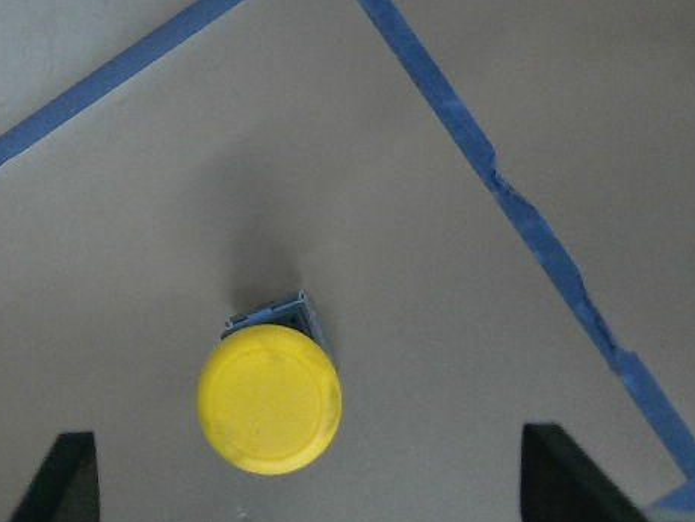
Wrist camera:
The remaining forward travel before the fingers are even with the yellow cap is 3 cm.
